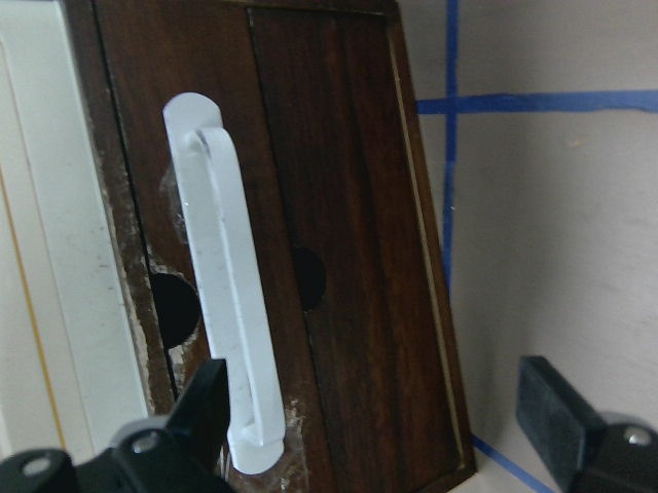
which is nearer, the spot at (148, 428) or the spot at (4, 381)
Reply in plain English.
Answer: It's the spot at (148, 428).
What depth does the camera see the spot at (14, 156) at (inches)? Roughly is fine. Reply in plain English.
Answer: The camera is 9 in from the spot at (14, 156).
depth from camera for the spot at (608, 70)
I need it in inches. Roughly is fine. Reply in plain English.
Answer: Roughly 9 in from the viewpoint.
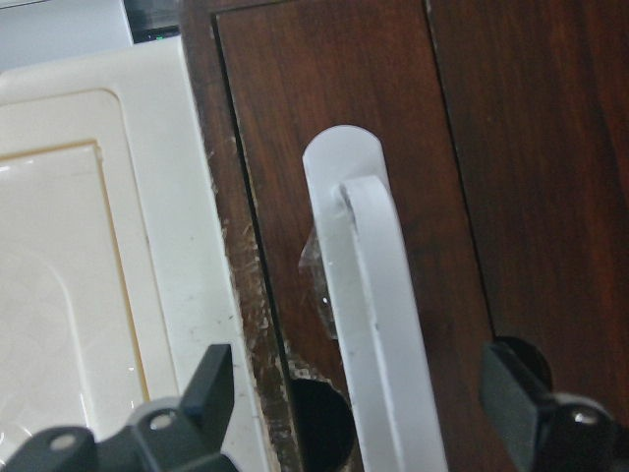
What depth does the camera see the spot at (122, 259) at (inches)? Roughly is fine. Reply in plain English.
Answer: The camera is 7 in from the spot at (122, 259).
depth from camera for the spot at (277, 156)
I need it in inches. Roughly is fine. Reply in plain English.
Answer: Roughly 7 in from the viewpoint.
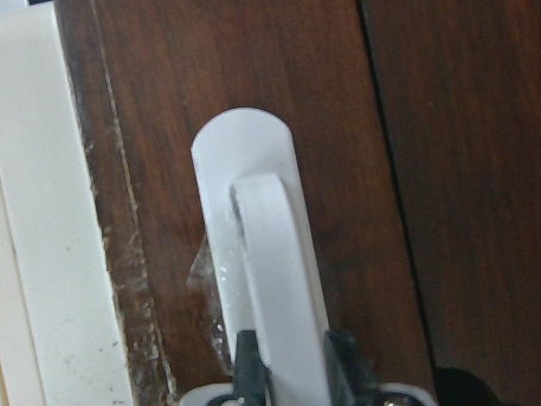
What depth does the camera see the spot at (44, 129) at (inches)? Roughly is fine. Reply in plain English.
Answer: The camera is 7 in from the spot at (44, 129).
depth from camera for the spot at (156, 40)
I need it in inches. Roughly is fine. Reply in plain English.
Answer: Roughly 7 in from the viewpoint.
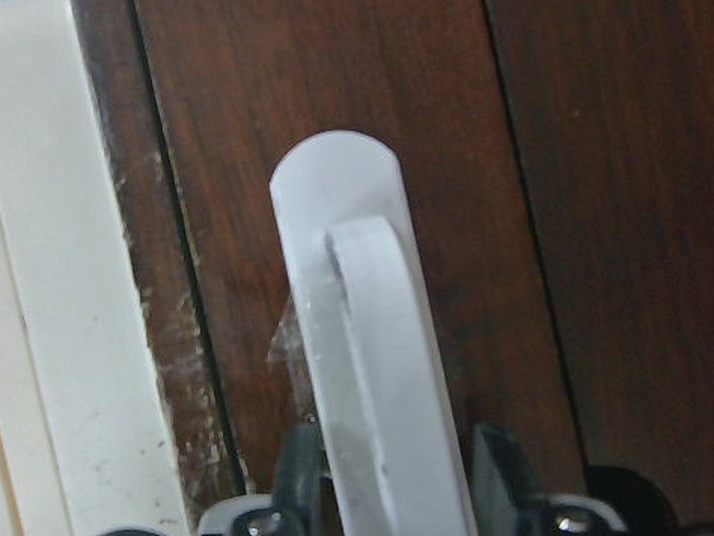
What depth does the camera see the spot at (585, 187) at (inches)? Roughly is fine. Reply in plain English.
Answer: The camera is 7 in from the spot at (585, 187).
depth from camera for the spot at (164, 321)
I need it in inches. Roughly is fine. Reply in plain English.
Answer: Roughly 6 in from the viewpoint.
